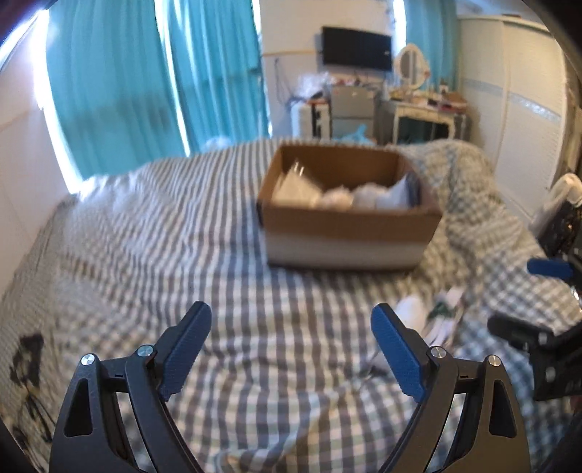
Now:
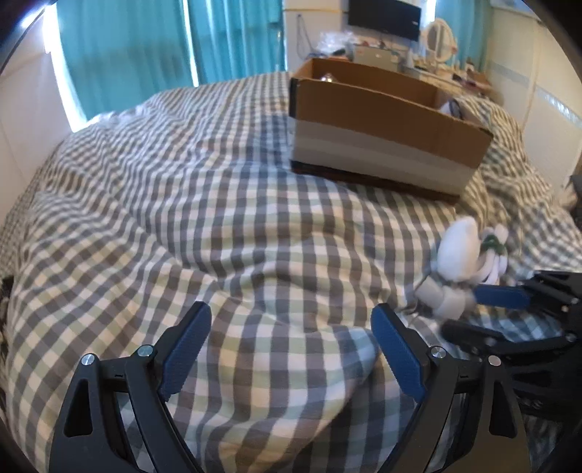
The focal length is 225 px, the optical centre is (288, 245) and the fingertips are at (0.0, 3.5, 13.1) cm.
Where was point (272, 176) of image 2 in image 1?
[252, 277]
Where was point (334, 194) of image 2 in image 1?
[300, 291]
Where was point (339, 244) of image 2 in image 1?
[304, 332]
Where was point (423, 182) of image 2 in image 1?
[379, 263]
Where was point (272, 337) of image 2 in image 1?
[257, 403]
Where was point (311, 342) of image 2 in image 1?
[281, 405]
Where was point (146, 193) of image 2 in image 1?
[153, 286]
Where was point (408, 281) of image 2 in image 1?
[362, 352]
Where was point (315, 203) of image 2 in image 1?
[285, 301]
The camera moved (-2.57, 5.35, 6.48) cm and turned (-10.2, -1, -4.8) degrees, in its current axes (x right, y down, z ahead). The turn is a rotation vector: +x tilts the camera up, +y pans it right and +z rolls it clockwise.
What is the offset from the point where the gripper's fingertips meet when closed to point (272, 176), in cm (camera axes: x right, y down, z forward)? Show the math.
In image 1: (252, 277)
Lens distortion: small
With the camera's turn undone = (252, 277) rotated by (10.2, 1, 4.8) degrees = (255, 234)
Disparity in y = 234 - 176 = 58 px
Pixels from centre = 234 - 245 = -11 px
Depth = (focal length · move down - pixels from centre · move ahead) / disparity = (225 · 5.35 - (-11) · 6.48) / 58 = (1203.75 - (-71.28)) / 58 = 1275.03 / 58 = 22.0 cm
Right of the camera ≈ -1.6 cm
Down from the camera ≈ -6.9 cm
Offset = (right, down, depth) - fingertips = (-1.6, -6.9, 22.0) - (0.0, 3.5, 13.1) = (-1.6, -10.4, 8.9) cm
Between the fingers? no
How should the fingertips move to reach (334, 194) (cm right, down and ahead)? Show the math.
In image 1: (300, 291)
Lens distortion: small
With the camera's turn undone = (300, 291) rotated by (10.2, 1, 4.8) degrees = (302, 251)
Disparity in y = 251 - 194 = 57 px
Pixels from centre = 251 - 245 = 6 px
Depth = (focal length · move down - pixels from centre · move ahead) / disparity = (225 · 5.35 - 6 · 6.48) / 57 = (1203.75 - 38.88) / 57 = 1164.87 / 57 = 20.4 cm
Right of the camera ≈ 4.3 cm
Down from the camera ≈ -4.7 cm
Offset = (right, down, depth) - fingertips = (4.3, -4.7, 20.4) - (0.0, 3.5, 13.1) = (4.3, -8.2, 7.3) cm
Between the fingers? no
